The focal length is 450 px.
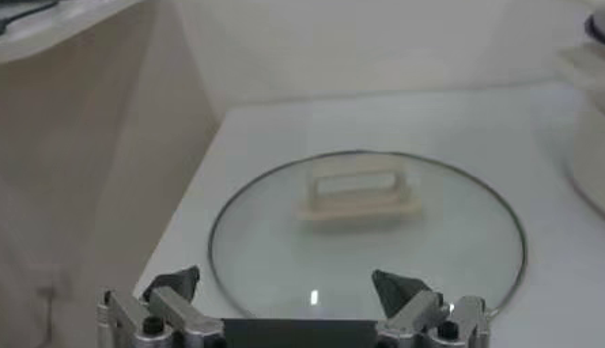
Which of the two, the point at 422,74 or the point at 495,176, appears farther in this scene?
the point at 422,74

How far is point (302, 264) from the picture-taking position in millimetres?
388

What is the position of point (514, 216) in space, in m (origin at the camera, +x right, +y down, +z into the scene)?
(0.189, 0.038, 0.414)

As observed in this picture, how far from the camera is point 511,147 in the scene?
0.519 meters

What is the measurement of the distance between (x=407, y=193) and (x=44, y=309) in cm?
99.6

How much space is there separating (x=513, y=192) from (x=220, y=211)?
29.0cm

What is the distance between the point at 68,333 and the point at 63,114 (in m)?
0.612

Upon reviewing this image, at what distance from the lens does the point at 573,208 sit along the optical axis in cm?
42.0

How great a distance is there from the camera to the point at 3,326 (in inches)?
42.55

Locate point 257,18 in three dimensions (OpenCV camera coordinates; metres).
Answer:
(-0.066, -0.225, 0.640)

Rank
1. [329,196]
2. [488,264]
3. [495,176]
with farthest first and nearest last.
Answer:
[495,176] → [329,196] → [488,264]

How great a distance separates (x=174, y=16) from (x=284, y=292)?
469 mm

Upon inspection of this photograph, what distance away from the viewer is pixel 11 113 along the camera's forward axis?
75.6cm

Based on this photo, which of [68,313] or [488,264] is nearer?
[488,264]

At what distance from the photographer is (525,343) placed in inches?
12.15

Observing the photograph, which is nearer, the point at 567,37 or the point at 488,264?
the point at 488,264

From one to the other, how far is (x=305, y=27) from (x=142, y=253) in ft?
1.852

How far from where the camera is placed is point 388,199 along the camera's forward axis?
402 mm

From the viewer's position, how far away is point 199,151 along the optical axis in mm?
763

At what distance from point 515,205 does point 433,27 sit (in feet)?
1.014

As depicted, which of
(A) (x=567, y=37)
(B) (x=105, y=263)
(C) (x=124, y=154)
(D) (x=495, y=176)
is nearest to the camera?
(D) (x=495, y=176)

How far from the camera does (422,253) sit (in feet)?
1.270

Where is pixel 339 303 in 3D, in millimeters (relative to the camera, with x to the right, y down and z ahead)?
(28, 100, 349)
